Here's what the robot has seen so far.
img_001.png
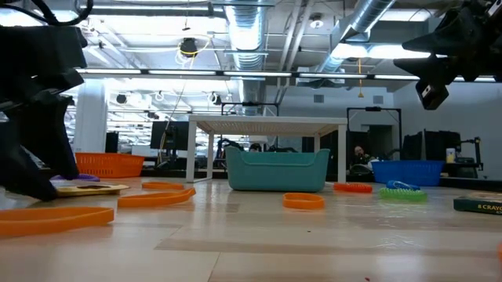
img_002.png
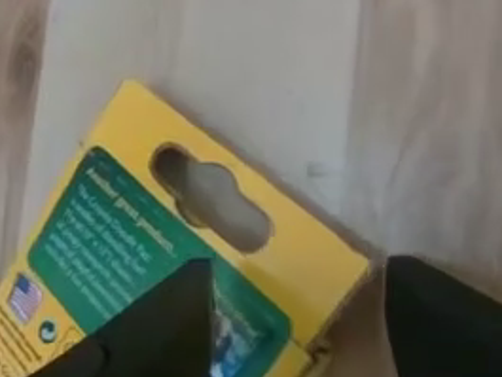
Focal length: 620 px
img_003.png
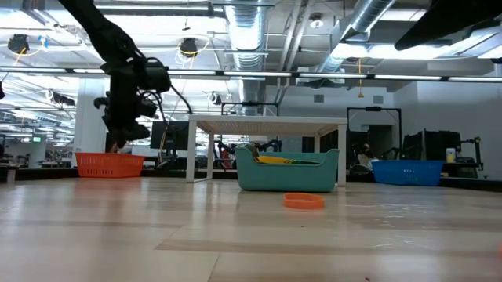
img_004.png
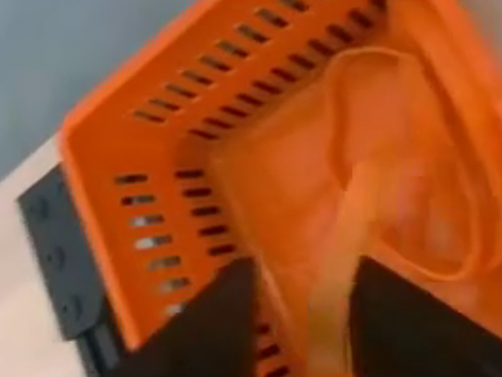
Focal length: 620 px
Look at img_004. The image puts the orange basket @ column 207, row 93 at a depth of 183 mm.
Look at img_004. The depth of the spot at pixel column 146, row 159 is 193 mm.
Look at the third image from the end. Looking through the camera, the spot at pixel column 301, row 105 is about 117 mm away.
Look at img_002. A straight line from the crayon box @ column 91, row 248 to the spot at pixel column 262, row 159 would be 40 mm long.
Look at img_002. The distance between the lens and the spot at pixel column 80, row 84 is 147 mm.
